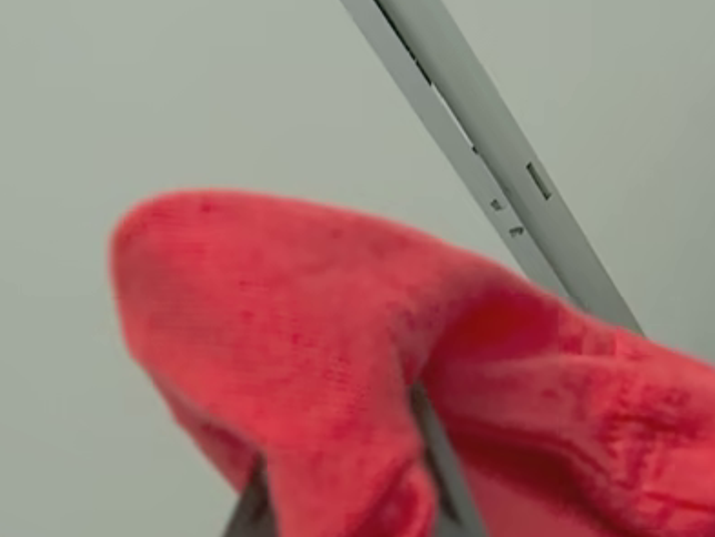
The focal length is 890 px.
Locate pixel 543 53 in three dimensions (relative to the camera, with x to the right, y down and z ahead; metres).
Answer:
(0.163, -0.186, 0.817)

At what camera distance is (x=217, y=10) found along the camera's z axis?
0.629 metres

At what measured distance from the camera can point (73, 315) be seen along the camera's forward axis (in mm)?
541

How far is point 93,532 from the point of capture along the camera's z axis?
1.734 ft

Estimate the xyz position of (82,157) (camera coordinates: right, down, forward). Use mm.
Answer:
(-170, -68, 558)

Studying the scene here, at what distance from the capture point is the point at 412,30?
2.422 feet

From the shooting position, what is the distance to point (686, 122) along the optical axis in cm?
91.9

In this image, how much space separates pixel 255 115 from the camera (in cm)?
63.9

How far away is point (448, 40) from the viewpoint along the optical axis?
760 millimetres

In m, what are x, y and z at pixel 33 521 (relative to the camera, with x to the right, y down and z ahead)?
(-0.194, 0.151, 0.508)

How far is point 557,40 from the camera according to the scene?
32.65 inches

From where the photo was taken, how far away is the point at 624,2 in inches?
34.79

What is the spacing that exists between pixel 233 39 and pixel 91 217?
0.547ft
